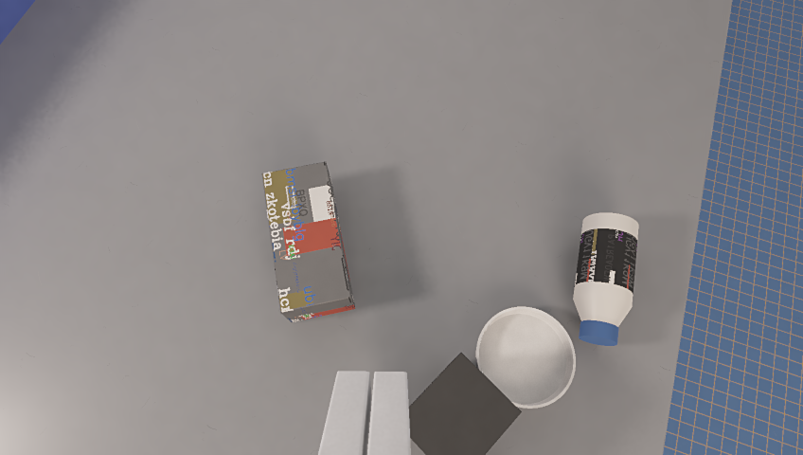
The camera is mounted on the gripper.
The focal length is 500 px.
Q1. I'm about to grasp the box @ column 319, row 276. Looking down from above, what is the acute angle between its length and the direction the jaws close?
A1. 77 deg

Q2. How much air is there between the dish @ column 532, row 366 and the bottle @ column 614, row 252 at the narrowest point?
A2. 0.7 cm

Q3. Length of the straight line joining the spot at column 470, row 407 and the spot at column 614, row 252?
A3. 18.1 cm

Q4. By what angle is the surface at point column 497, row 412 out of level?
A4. 0 deg

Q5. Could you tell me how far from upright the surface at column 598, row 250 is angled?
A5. 54 deg

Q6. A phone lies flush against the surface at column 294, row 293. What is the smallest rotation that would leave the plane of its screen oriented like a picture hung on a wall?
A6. 90 deg

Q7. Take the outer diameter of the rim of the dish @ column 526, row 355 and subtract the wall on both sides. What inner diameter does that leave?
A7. 7.8 cm

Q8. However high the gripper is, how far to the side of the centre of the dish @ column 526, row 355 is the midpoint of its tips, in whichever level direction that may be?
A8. 12.1 cm

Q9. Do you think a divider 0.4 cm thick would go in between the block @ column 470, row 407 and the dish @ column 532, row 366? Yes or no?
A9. Yes

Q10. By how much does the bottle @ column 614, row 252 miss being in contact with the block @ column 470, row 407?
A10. 8.8 cm

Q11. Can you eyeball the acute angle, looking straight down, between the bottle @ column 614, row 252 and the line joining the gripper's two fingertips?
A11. 77 deg

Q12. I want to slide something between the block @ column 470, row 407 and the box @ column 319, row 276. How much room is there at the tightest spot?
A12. 9.1 cm

